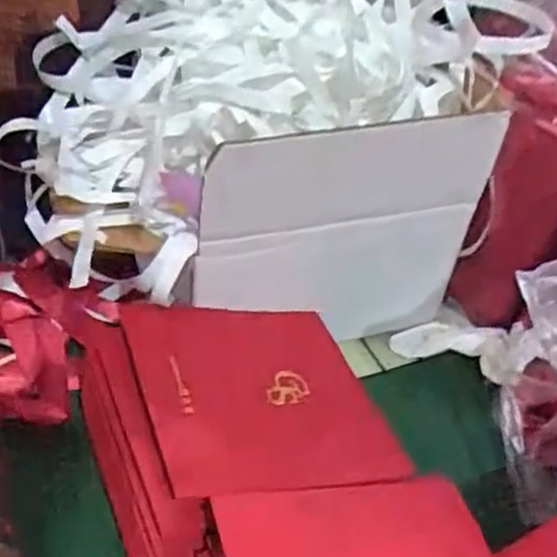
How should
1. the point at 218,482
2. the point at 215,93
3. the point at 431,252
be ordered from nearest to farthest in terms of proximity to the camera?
the point at 218,482 → the point at 215,93 → the point at 431,252

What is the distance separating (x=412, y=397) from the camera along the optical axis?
0.514m

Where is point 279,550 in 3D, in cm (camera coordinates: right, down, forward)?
(0.0, 12.4, 32.6)

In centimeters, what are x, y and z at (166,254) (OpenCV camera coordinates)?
(-6.6, -1.4, 42.5)

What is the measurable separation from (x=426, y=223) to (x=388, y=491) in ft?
0.586

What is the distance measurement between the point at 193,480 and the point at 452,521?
0.134 metres

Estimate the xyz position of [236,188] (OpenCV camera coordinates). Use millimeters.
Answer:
(-24, -50, 403)

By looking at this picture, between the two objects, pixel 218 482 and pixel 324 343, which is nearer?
pixel 218 482

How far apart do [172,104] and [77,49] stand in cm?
9.6

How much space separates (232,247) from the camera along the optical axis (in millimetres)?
437

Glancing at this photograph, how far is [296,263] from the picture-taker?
465mm

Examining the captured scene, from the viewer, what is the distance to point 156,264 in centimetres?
42.5

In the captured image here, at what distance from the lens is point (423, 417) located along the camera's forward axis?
0.508 m

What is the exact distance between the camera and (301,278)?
47.7cm

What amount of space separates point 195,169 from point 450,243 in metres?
0.187

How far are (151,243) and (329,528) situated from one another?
7.42 inches

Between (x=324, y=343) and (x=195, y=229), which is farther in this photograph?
(x=324, y=343)

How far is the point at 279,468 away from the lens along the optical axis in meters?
0.365

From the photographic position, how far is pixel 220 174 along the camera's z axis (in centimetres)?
39.4

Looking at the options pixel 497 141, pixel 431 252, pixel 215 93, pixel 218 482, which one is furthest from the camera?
pixel 431 252

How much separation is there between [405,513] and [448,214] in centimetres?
19.7

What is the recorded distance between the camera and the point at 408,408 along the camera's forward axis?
510 millimetres

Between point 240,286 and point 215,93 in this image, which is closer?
point 215,93
